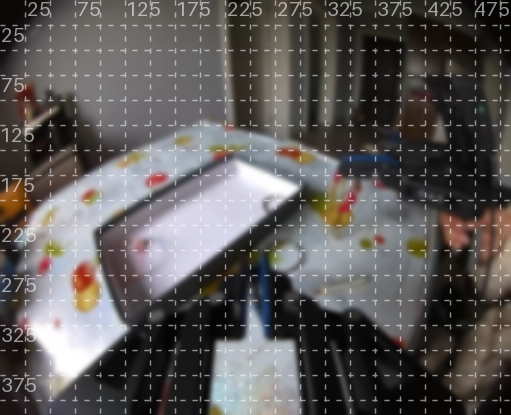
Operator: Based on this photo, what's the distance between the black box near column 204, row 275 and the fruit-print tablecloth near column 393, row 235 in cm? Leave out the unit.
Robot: 26.7
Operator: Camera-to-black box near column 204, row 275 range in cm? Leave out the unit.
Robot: 19.2
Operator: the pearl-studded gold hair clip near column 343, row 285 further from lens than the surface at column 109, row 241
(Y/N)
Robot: N.
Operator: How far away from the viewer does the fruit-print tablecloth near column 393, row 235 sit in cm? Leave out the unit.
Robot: 24.4
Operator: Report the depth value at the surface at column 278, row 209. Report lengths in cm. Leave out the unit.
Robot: 24.3
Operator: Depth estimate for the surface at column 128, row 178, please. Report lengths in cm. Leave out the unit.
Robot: 41.0
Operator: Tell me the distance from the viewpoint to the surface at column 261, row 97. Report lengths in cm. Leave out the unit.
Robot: 219.4
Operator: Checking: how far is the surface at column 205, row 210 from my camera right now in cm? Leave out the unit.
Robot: 29.9
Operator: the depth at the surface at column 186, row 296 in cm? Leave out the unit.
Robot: 18.3
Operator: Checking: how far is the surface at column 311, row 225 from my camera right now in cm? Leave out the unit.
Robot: 27.1
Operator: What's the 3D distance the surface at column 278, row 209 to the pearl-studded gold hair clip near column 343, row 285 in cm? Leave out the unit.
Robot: 12.2
